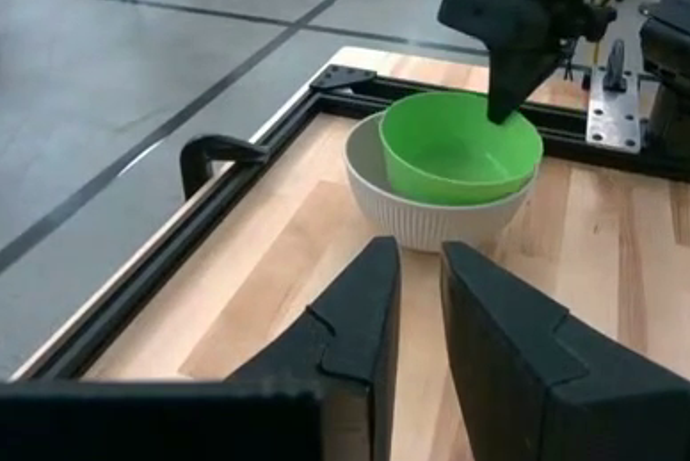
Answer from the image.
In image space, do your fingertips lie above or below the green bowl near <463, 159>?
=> In the camera image, the fingertips are below the green bowl near <463, 159>.
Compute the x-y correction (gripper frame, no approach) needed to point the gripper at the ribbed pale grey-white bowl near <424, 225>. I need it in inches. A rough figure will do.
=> It's 1 inch right and 5 inches down in the gripper's frame.
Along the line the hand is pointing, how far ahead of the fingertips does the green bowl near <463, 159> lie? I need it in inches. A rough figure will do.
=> 14 inches.
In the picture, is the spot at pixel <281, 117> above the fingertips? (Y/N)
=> Y.
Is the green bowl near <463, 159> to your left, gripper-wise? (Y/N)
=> N.
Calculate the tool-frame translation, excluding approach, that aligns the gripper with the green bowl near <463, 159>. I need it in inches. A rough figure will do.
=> To line the gripper up with the green bowl near <463, 159> in its own frame, it should move 3 inches right and 4 inches down.
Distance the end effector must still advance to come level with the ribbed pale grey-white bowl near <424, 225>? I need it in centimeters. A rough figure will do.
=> 27 centimeters.
